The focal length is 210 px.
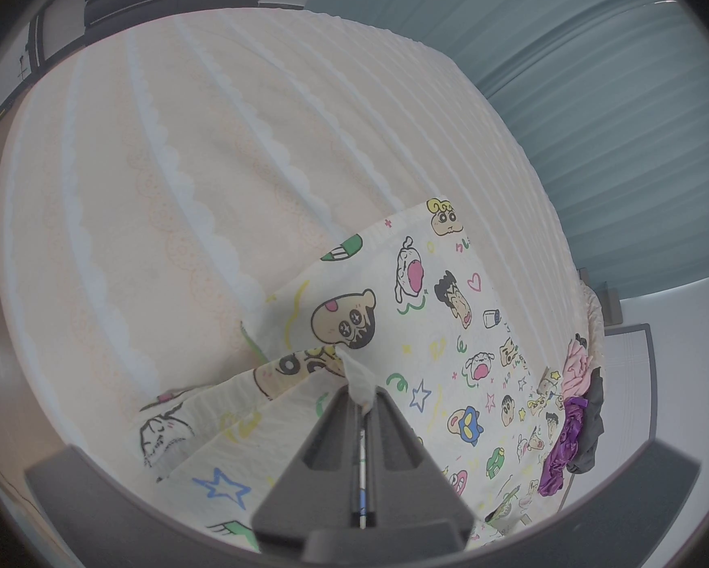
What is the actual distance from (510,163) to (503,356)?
1.958ft

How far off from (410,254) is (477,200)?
209 mm

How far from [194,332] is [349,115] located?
0.813 ft

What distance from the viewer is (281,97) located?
0.157 m

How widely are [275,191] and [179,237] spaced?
0.234ft

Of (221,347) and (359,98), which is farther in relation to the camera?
(359,98)

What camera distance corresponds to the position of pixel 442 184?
0.797 ft

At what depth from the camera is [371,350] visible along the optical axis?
0.141m

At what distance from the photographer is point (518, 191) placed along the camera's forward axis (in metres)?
0.442

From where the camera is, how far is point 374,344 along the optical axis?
0.469ft

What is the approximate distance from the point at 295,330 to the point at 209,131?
0.164 m

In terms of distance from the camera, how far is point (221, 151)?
12.3cm

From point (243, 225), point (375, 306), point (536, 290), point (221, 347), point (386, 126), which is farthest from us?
point (536, 290)

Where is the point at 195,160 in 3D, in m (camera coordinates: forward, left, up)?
(0.113, 0.112, 0.085)

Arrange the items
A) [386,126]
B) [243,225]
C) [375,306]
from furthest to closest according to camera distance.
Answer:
[386,126] > [375,306] > [243,225]

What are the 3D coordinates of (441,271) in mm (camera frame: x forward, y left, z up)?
(194, -84, 12)

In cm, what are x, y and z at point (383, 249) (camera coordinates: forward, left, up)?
(16.5, -2.3, 2.7)

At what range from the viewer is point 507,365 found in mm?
231

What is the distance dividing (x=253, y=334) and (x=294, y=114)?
7.60 inches

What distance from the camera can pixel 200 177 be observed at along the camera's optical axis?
0.114 meters

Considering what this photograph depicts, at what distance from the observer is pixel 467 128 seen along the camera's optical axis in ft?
1.215

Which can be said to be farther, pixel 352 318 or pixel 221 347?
pixel 352 318

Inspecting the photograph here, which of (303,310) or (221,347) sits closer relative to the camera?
(221,347)
